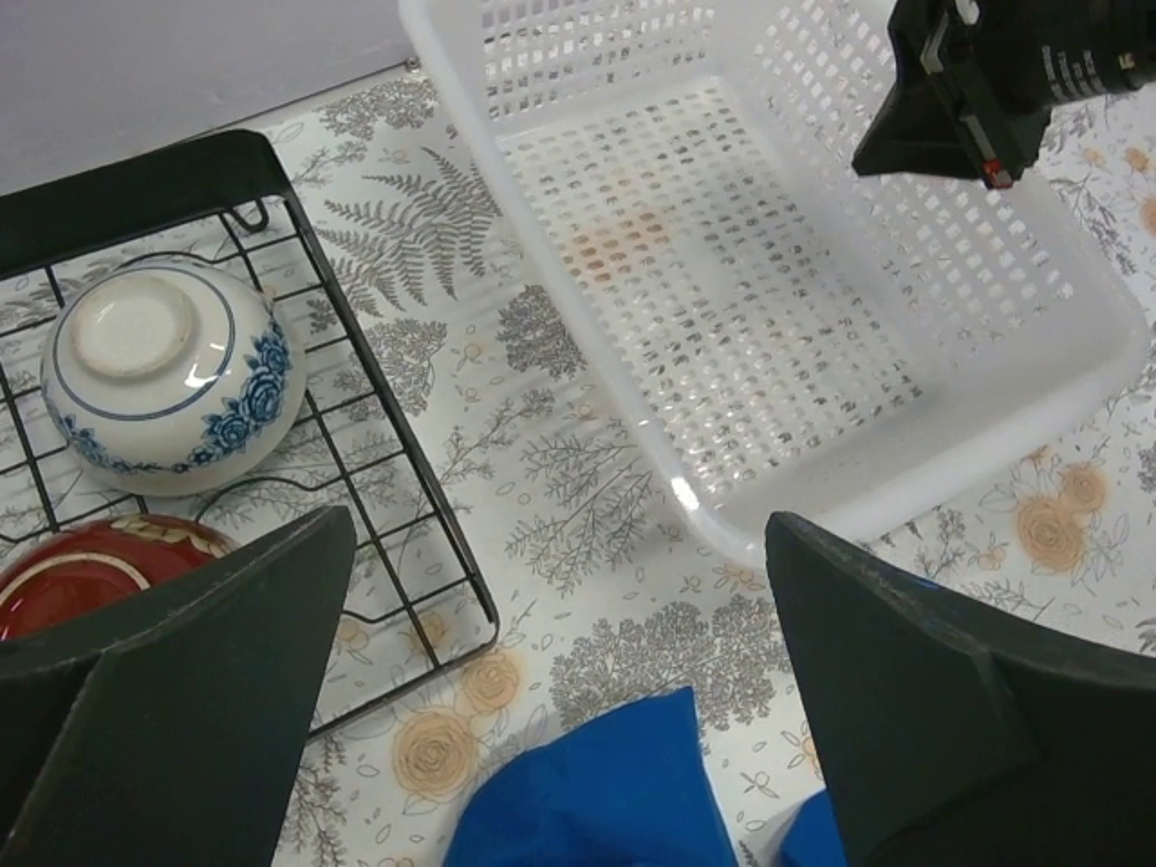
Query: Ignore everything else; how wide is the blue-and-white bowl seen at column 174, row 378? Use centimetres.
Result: Roughly 10.6cm.
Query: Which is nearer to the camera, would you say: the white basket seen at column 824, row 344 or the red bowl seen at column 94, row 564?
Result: The red bowl is closest.
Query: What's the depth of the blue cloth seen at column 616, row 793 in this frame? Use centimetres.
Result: Estimated at 29.5cm.
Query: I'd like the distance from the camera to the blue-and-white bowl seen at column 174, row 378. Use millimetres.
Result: Roughly 299mm from the viewpoint.
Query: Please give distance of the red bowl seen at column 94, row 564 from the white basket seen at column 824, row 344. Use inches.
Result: About 15.4in.
